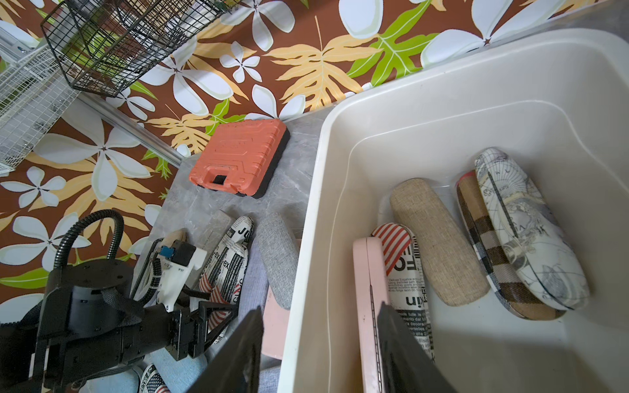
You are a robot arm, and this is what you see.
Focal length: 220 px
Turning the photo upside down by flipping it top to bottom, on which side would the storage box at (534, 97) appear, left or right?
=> right
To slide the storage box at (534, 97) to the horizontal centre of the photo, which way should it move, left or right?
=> left
